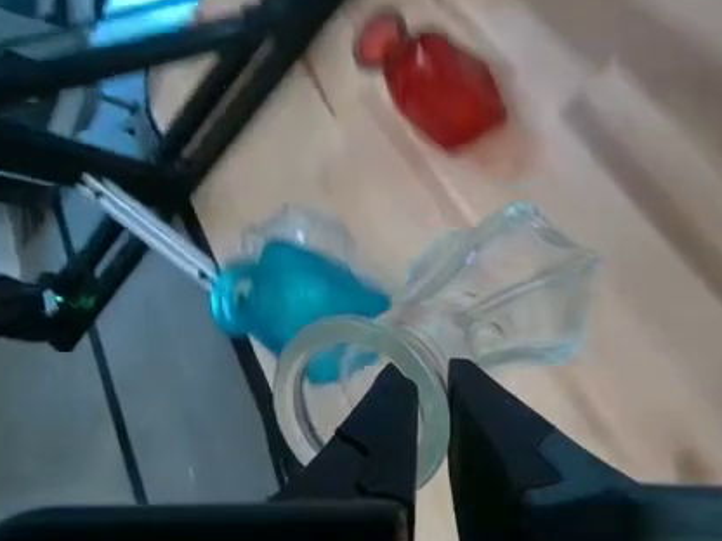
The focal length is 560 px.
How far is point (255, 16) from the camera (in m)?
0.470
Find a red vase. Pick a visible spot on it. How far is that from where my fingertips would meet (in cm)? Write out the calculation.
Where the fingertips would meet: at (431, 386), depth: about 10.9 cm
Red vase: at (443, 89), depth: about 35.5 cm
Forward = object depth - fingertip depth = 35.5 - 10.9 = 24.6 cm
Right of the fingertips: about 3.2 cm
Down from the fingertips: about -14.6 cm
Straight-line distance = sqrt(forward^2 + right^2 + down^2) = sqrt(24.6^2 + 3.2^2 + (-14.6)^2) = 28.8 cm
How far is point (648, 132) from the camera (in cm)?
32.8
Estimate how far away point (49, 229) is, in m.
2.770
